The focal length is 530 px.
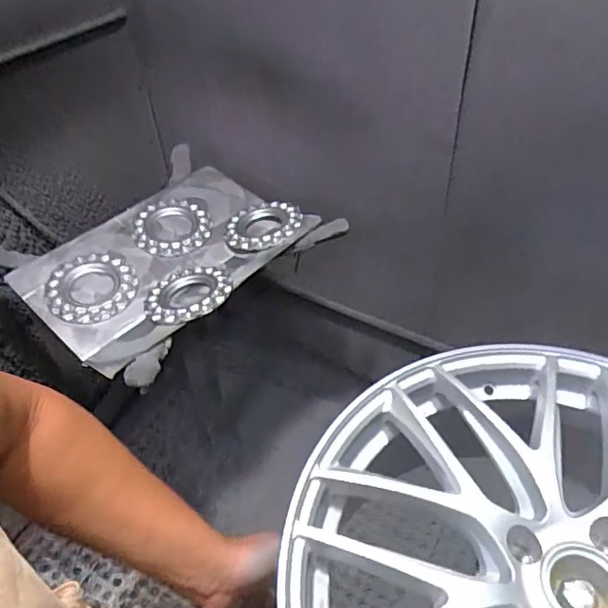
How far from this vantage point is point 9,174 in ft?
3.814

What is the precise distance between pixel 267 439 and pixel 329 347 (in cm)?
33.7

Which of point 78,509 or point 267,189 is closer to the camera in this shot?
point 78,509

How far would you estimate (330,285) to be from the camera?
58.11 inches

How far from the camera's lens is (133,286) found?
1.028 m

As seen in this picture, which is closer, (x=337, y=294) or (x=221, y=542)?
(x=221, y=542)

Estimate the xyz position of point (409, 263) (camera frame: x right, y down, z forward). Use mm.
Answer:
(262, -100, 1328)

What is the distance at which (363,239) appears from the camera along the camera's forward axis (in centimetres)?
132.3

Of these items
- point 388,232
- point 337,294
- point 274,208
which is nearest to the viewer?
point 274,208

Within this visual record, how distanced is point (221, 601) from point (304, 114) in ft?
2.724

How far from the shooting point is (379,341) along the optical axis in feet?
4.992

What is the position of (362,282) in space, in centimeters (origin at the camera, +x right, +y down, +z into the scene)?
(15.6, -5.7, 143.1)

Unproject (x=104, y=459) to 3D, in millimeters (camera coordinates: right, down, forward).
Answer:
(-173, 134, 462)

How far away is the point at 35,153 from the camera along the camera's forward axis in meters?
1.217

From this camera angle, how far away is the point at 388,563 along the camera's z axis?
0.409 m

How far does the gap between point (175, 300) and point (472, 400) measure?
624 millimetres

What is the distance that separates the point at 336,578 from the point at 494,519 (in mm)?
215

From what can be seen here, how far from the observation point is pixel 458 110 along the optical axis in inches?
37.57

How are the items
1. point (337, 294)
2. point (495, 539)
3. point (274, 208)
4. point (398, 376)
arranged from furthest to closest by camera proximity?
point (337, 294)
point (274, 208)
point (398, 376)
point (495, 539)

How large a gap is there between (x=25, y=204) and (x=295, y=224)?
0.629 m

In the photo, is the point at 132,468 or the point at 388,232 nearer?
the point at 132,468

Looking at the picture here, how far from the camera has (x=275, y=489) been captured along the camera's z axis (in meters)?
1.564
